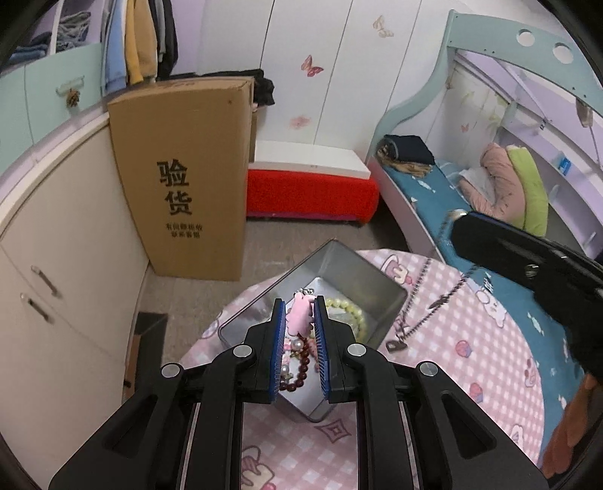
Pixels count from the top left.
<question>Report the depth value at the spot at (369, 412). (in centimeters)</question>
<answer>about 5.1 cm</answer>
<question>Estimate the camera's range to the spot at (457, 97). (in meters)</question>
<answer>about 1.071 m</answer>
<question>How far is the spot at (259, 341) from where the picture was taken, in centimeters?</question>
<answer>about 8.7 cm</answer>
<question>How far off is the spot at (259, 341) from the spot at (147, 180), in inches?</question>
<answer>about 30.6 in</answer>
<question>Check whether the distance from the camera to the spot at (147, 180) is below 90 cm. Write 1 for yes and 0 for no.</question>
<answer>1</answer>
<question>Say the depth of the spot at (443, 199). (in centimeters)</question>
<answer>about 111.8 cm</answer>
